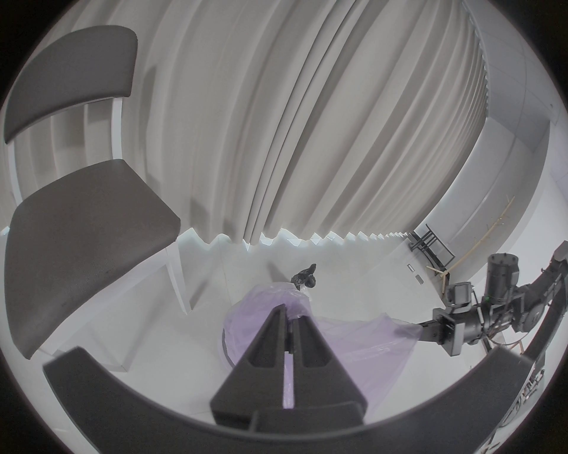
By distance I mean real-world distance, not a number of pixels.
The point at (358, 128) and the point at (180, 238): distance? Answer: Around 1.018 meters
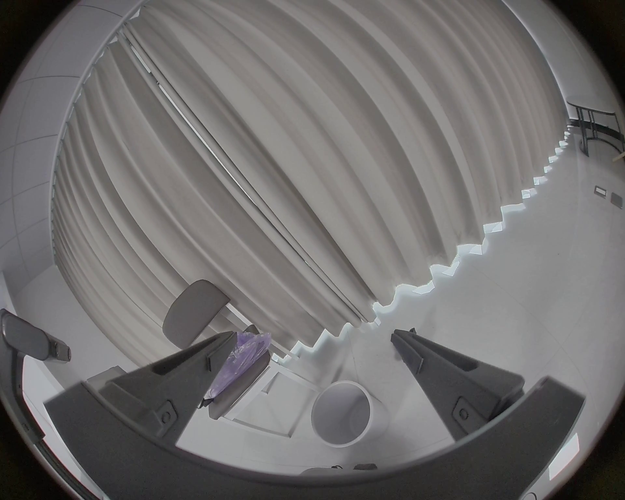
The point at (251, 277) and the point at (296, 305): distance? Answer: Around 0.315 meters
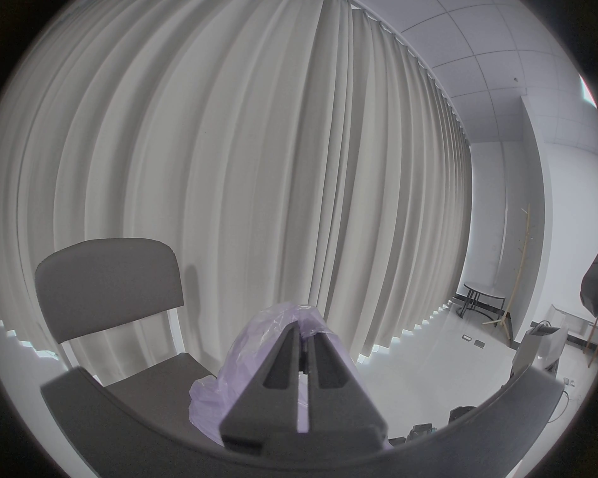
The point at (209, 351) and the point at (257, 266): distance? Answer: Around 0.405 meters
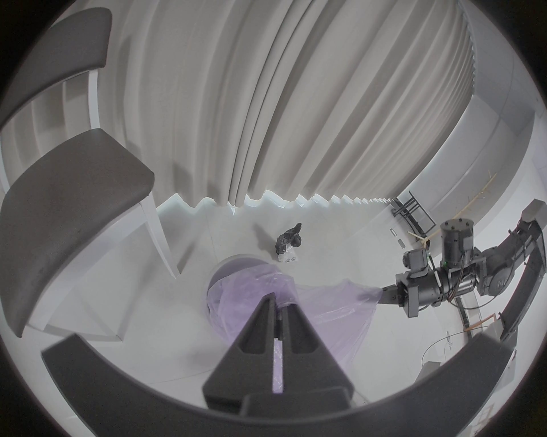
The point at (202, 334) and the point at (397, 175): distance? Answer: Around 2.309 meters
